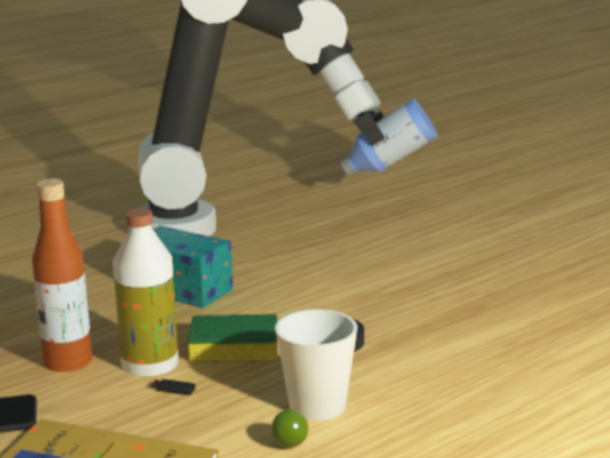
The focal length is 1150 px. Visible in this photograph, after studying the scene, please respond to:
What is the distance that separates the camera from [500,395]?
1316 mm

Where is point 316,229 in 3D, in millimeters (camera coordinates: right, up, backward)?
(17, 0, -1802)

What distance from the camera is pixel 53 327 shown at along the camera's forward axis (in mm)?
1358

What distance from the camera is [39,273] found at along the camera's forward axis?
4.389ft

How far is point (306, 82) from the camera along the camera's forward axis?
2.66 metres

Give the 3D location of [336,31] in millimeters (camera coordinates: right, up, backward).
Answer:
(49, 303, -1766)

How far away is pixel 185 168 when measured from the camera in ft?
5.62

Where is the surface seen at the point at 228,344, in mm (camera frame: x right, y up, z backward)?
(-92, -139, -1390)

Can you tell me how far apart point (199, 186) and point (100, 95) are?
95.5 cm

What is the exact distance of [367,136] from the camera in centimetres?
176.2

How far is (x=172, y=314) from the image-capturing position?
4.478 feet

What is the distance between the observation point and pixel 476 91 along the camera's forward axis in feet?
8.36

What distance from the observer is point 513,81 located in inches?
103.20
